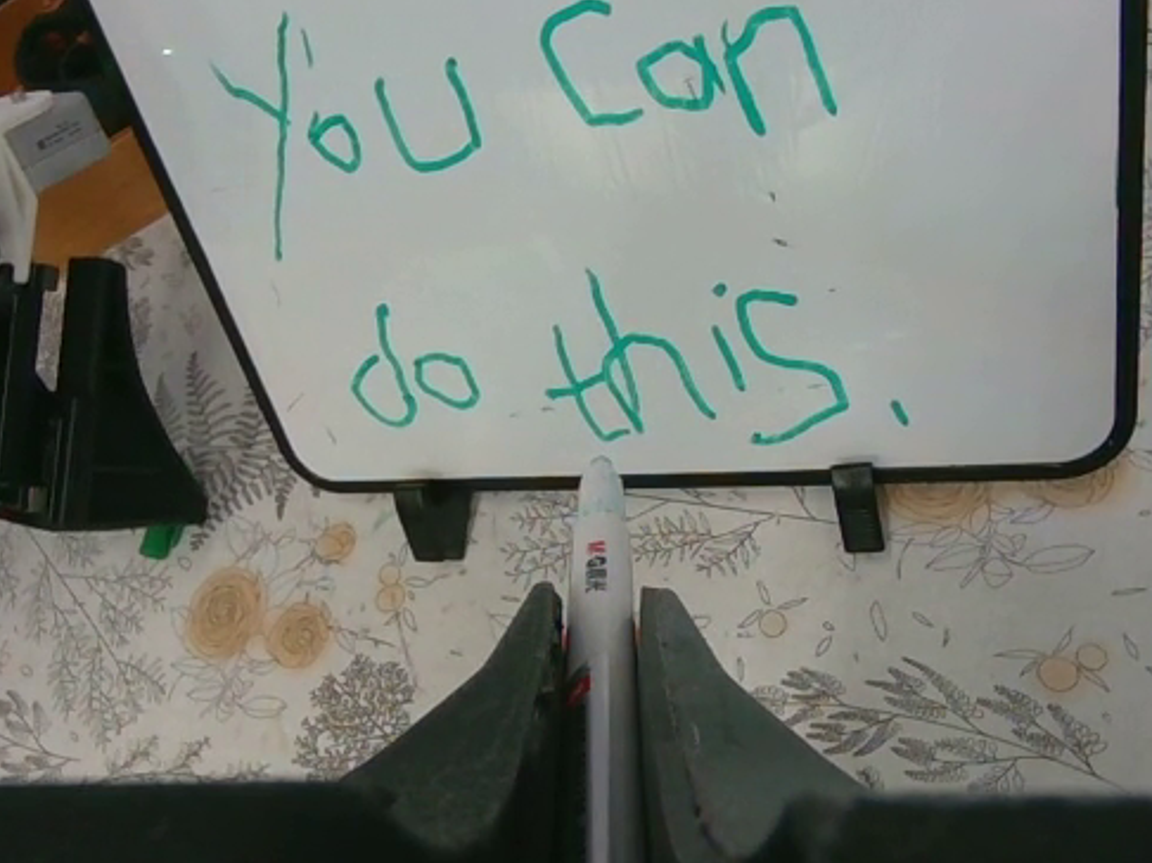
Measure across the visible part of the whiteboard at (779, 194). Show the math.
Actual span ~ 29.0 cm
Opposite edges: (171, 194), (1117, 194)
Span in pixels = 1117 - 171 = 946 px
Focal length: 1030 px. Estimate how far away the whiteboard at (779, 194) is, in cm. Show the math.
Depth = focal length * actual span / span in pixels = 1030 * 29.0 / 946 = 31.6 cm
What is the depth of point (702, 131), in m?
0.277
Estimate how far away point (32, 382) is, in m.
0.358
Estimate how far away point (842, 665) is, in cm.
33.1
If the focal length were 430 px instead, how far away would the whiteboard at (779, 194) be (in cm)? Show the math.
Depth = focal length * actual span / span in pixels = 430 * 29.0 / 946 = 13.2 cm
